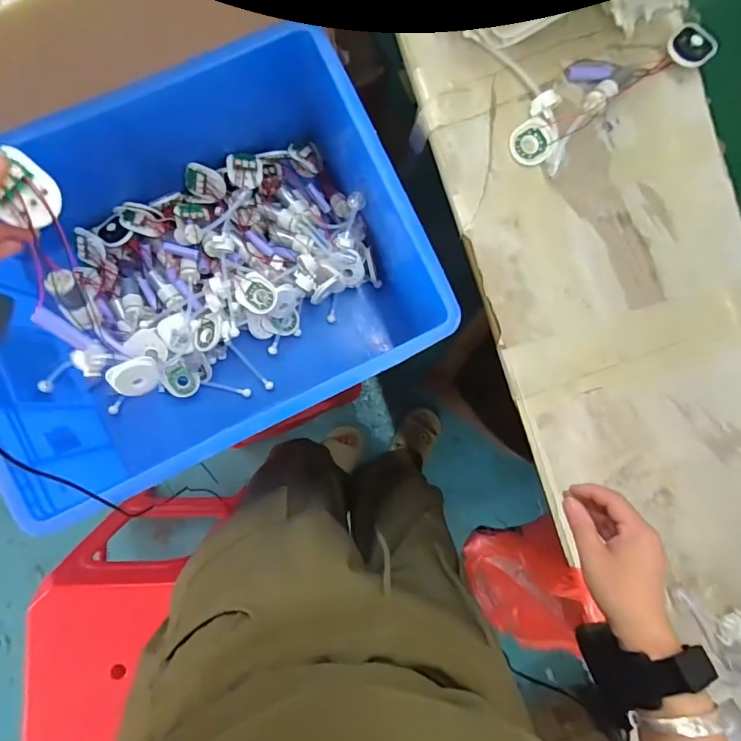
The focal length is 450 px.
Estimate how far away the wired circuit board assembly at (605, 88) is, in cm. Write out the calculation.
Endpoints: (513, 158), (695, 23)
Physical size ≈ 27.1 cm
Size in pixels = sqrt((695 - 513)^2 + (158 - 23)^2) = 227 px
Distance = focal length * physical size / size in pixels = 450 * 27.1 / 227 = 53.7 cm
